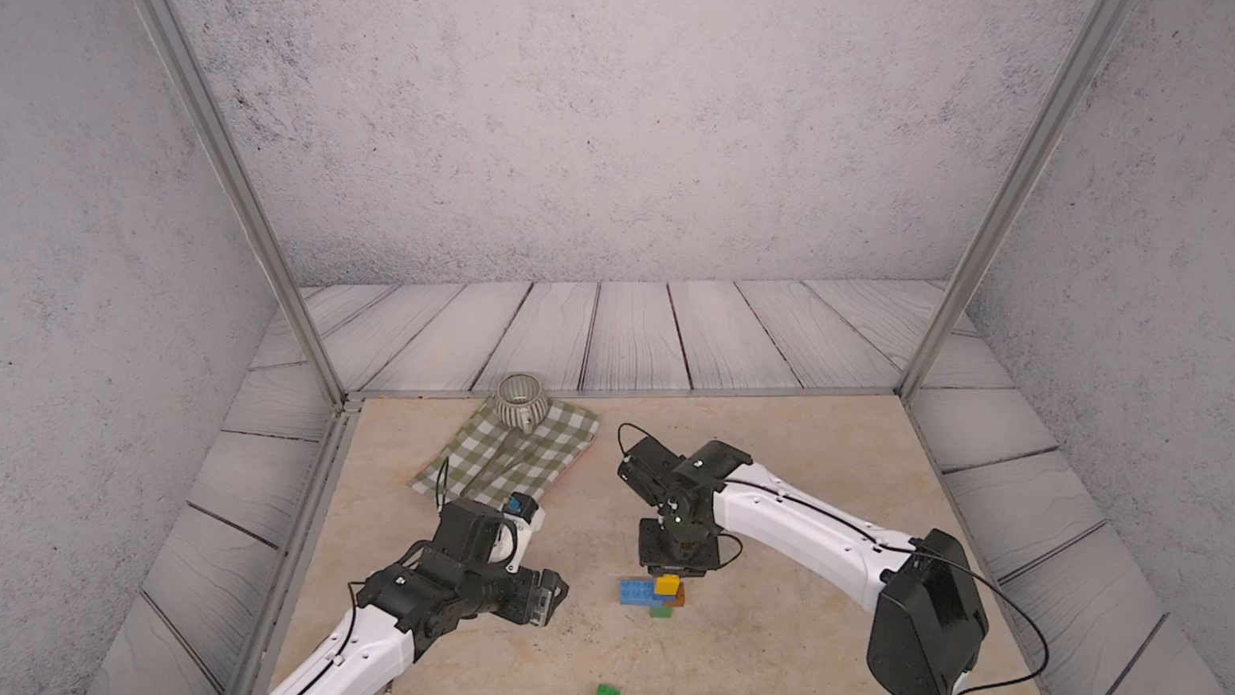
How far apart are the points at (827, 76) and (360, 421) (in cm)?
98.9
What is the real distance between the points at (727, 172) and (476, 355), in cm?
57.6
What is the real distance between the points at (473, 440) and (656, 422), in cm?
36.2
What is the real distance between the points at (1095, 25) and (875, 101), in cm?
25.9
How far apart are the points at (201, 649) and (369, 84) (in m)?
0.822
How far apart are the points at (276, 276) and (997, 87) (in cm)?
114.0
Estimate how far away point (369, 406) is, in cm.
123.3
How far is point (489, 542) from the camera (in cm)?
64.1
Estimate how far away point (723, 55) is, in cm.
81.3
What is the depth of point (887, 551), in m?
0.505
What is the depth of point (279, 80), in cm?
82.7
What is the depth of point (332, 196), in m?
0.954
